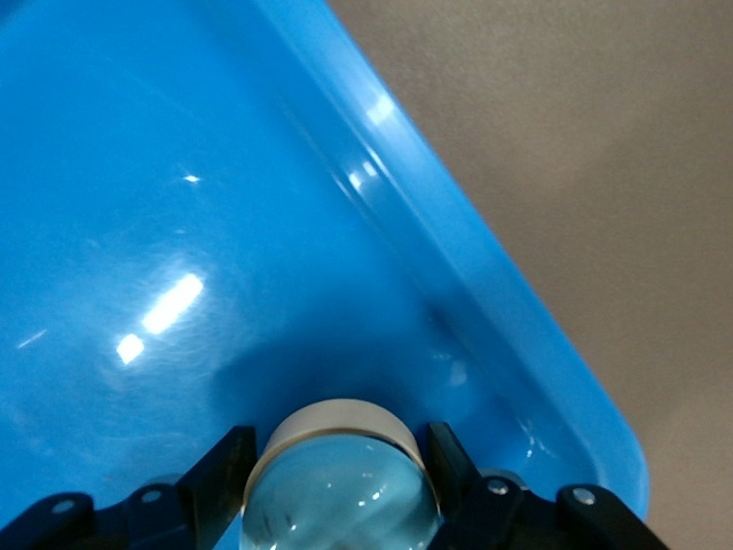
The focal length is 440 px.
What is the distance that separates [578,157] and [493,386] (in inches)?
3.12

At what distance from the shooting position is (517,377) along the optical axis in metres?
0.126

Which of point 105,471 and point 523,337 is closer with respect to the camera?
point 523,337

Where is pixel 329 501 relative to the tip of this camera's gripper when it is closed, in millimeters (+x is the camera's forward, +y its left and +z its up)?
(-46, 0, 0)

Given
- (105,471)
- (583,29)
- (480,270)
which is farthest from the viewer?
(105,471)

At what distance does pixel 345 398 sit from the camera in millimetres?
150

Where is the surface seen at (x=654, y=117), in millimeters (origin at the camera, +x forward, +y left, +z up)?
(139, -90, 50)

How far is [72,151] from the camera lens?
13.8 cm

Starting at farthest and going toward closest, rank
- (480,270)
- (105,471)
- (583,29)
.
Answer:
(105,471), (583,29), (480,270)

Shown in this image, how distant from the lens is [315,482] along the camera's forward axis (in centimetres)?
12.0

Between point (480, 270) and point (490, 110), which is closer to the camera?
point (480, 270)

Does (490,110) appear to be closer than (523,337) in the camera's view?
No

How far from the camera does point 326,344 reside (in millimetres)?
147

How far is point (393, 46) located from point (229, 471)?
0.445 ft

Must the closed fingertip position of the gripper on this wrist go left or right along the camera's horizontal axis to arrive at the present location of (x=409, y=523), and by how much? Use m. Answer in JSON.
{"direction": "right", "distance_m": 0.022}

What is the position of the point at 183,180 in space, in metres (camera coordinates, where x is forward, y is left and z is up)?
(0.139, 0.058, 0.030)

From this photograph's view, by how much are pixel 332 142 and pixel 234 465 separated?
0.324 feet

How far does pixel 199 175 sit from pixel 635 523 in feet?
0.480

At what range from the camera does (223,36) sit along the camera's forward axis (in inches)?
5.18

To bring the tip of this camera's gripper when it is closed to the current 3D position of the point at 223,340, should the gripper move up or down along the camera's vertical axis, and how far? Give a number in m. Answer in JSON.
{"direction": "up", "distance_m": 0.038}

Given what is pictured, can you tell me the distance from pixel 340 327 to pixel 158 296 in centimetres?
6.1

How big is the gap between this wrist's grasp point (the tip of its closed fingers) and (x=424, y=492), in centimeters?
4.6

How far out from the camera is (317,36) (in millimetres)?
105

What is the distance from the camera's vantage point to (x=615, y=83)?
0.137 m

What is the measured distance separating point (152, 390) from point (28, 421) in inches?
1.81

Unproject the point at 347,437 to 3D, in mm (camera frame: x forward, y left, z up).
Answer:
(128, 6, -47)

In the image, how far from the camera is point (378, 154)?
0.108m
